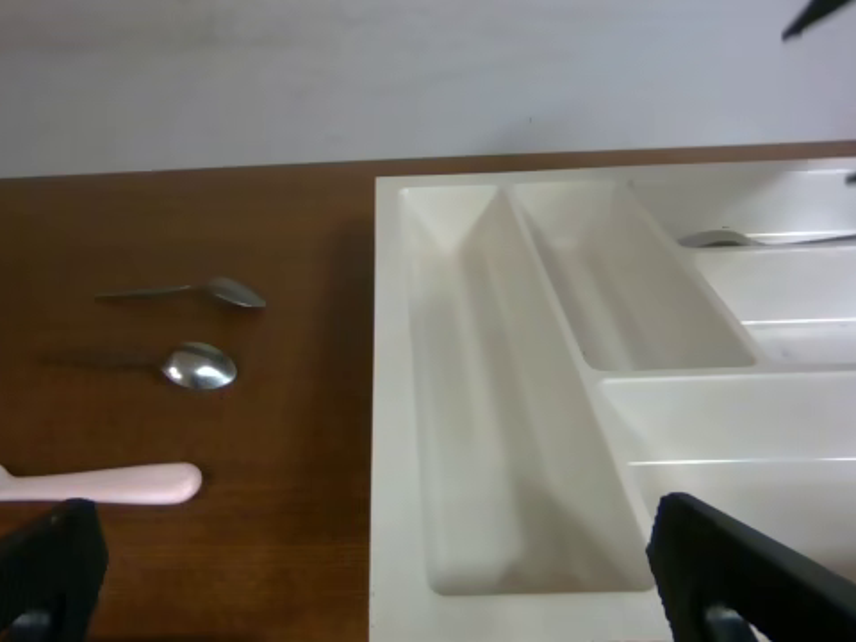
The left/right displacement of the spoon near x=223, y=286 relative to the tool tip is 0.108 m left.
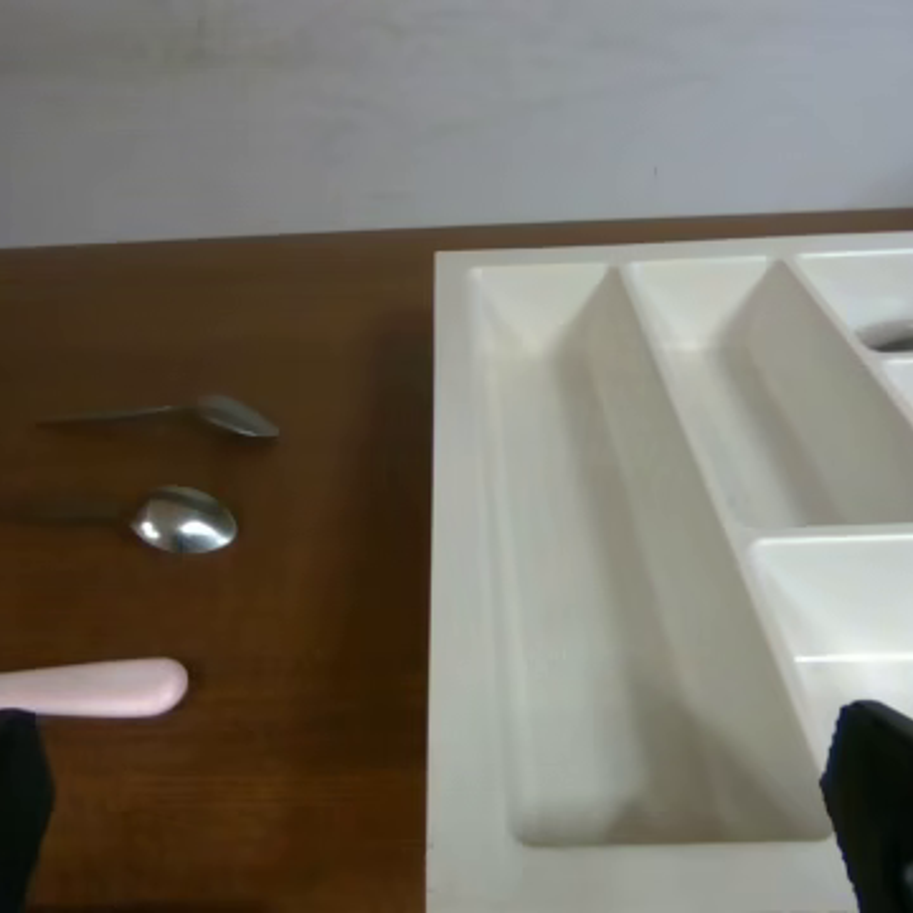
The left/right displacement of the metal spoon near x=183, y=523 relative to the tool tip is 0.103 m left.
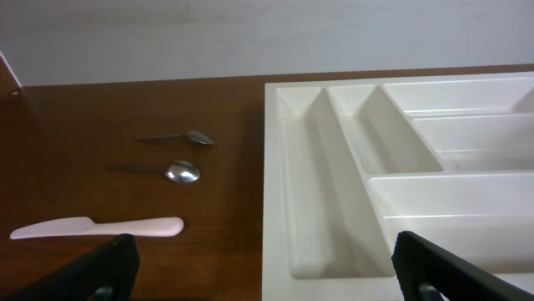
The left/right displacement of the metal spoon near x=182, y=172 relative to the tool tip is 0.103 m left.
